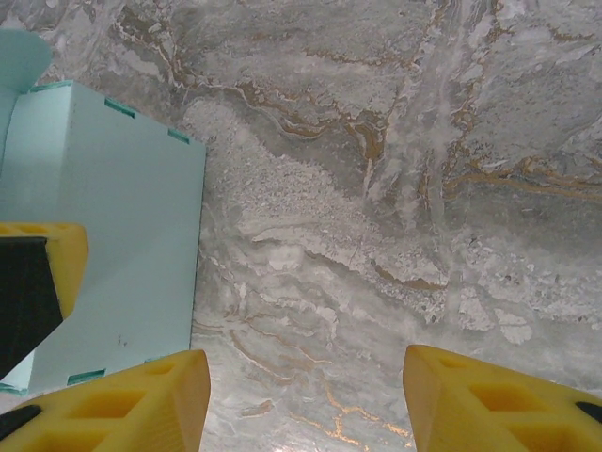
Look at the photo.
Left/right offset of the paper box at (114, 227) with respect to the end effector in inches? No need to be exact.
Left 4 inches

If we only count the gripper's forward direction, how far is the paper box at (114, 227) from the fingertips in inches? No need to be exact.
4 inches

